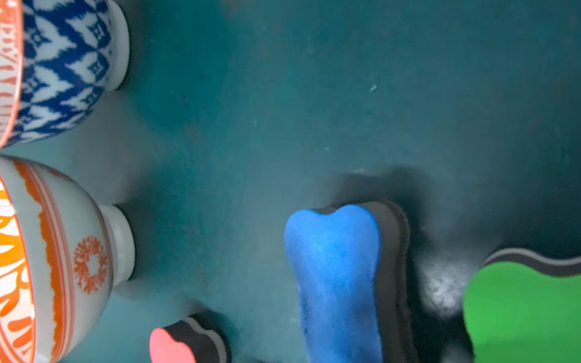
camera to the point at (x=25, y=227) longer than camera to the point at (x=411, y=91)? Yes
Can you tell how far the point at (x=212, y=267) is from the camera (inches)? Roughly is fine. Write numbers in words. Seven inches
What's the range from the camera to the point at (x=396, y=171) (inches)? Roughly is fine. Write numbers in words. Four inches
Length of the straight line joining the point at (x=25, y=227) and the point at (x=396, y=171) (inches)? Roughly is fine. Write numbers in words. Six inches
How much distance lies between the point at (x=344, y=105) and the point at (x=320, y=356), point to point (inches)? Roughly is fine. Write numbers in words. Three inches
What depth does the camera see the point at (x=344, y=105) at (inches)? Roughly is fine. Write numbers in words. Five inches
Given 3 inches, is the point at (x=320, y=356) nearer the camera than that? No
